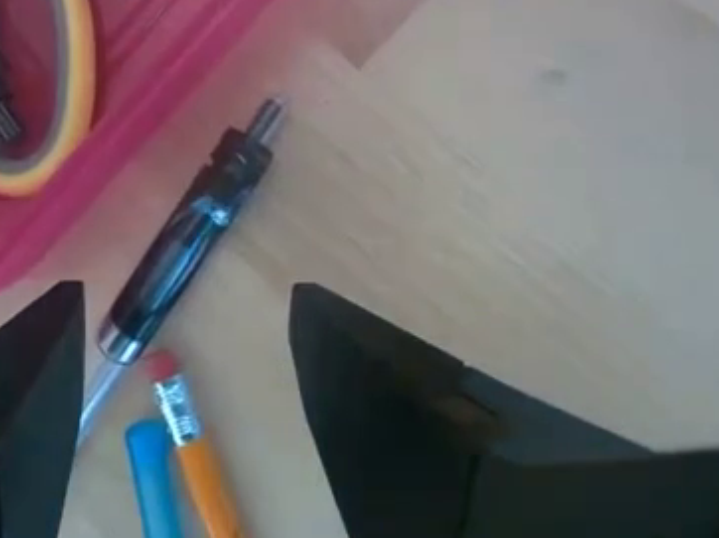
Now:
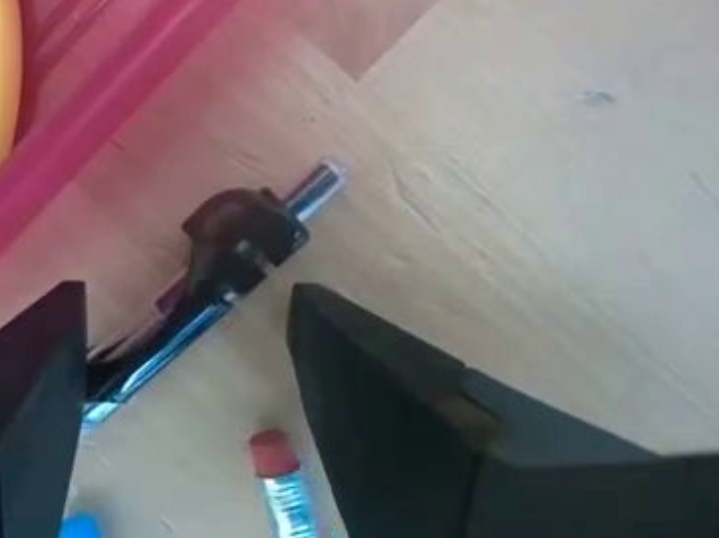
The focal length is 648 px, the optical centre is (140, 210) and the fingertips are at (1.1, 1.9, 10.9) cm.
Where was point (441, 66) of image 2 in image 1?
[426, 55]
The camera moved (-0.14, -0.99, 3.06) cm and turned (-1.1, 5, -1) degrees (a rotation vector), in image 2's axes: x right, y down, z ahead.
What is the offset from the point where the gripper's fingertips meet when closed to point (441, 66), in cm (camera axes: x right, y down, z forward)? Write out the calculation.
In image 1: (426, 55)
Lens distortion: small
Corrected for the turn = (426, 55) rotated by (1.1, -5, 1) degrees = (365, 52)
Disparity in x = 365 - 441 = -76 px
Pixels from centre = 365 - 140 = 225 px
Depth = (focal length * move right - pixels from centre * move ahead) / disparity = (648 * (-0.14) - 225 * 3.06) / (-76) = (-90.72 - 688.5) / (-76) = -779.22 / (-76) = 10.3 cm
Right of the camera = (x - centre x) * depth / focal length = (441 - 140) * 10.3 / 648 = 4.8 cm
Down from the camera = (y - centre y) * depth / focal length = (66 - 210) * 10.3 / 648 = -2.3 cm
Offset = (right, down, depth) - fingertips = (4.8, -2.3, 10.3) - (1.1, 1.9, 10.9) = (3.7, -4.2, -0.6) cm
Between the fingers? no
